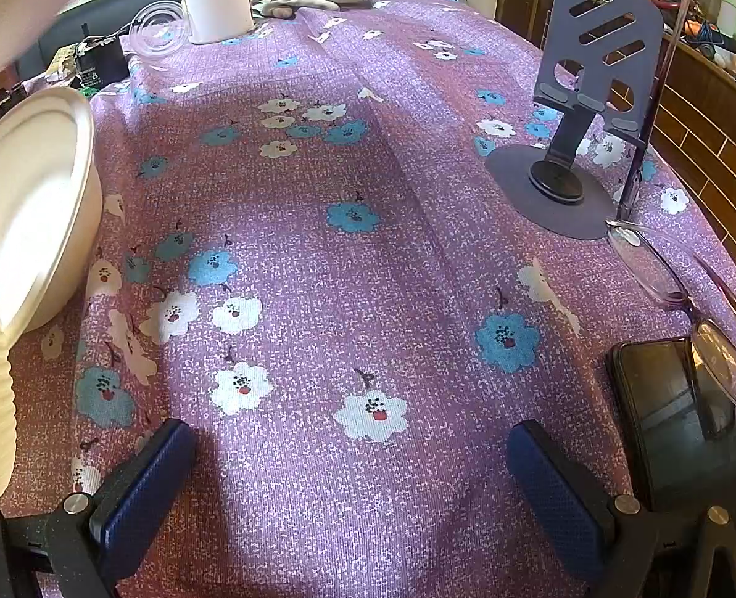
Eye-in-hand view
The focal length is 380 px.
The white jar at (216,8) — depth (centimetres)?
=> The white jar at (216,8) sits about 31.9 cm away.
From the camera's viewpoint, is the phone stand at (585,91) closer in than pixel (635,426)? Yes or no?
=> no
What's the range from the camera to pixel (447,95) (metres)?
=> Its depth is about 0.238 m.
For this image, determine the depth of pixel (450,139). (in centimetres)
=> It's roughly 18.1 cm from the lens.
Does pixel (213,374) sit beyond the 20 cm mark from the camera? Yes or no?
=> no
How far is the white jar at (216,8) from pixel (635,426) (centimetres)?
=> Just about 51.8 cm.
